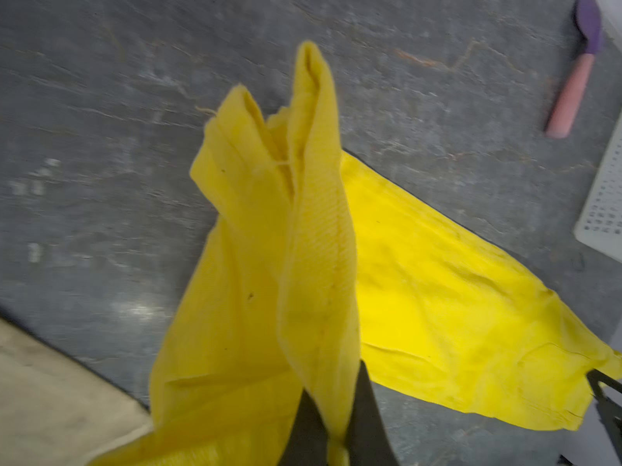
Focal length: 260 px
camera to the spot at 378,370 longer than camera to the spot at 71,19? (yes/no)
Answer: Yes.
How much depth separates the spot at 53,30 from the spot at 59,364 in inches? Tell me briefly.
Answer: 1.6in farther.
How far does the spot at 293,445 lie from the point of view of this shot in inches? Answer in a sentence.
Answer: I'd estimate 2.4in.
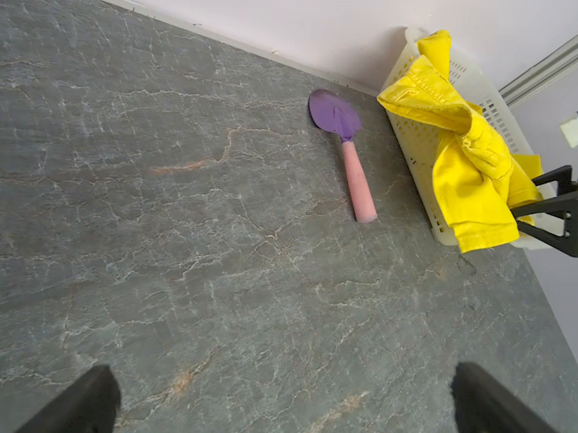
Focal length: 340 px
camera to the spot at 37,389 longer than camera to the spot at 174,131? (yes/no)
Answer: No.
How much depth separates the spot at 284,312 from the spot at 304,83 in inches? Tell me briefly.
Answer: 6.6in farther.
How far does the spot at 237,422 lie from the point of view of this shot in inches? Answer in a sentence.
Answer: I'd estimate 10.5in.
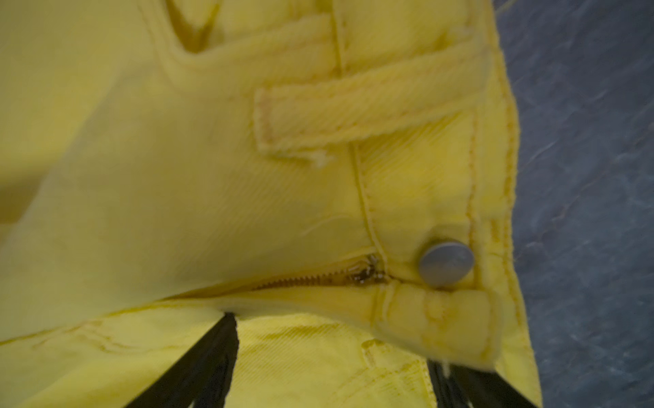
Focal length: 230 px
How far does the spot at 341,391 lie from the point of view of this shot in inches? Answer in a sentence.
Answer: I'd estimate 4.4in.
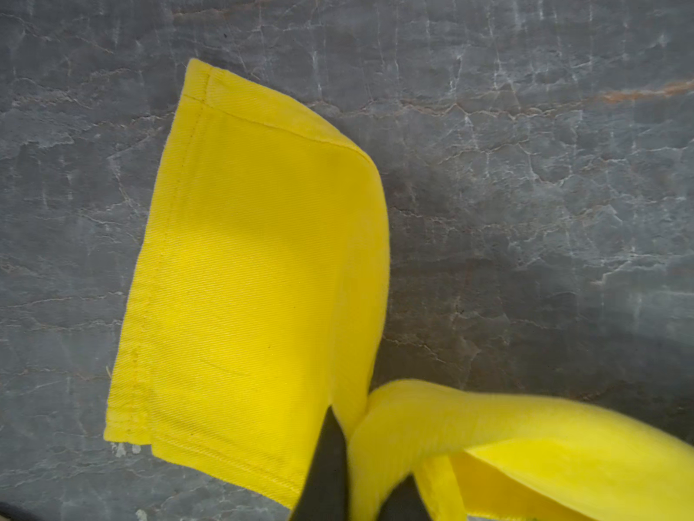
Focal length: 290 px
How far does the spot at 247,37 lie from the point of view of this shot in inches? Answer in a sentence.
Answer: I'd estimate 6.3in.
